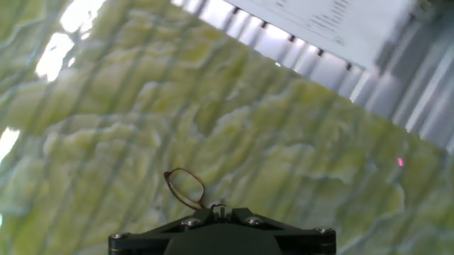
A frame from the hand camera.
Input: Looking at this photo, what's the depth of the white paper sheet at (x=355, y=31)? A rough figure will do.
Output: 16 inches
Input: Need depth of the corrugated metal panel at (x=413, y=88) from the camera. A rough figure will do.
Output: 16 inches
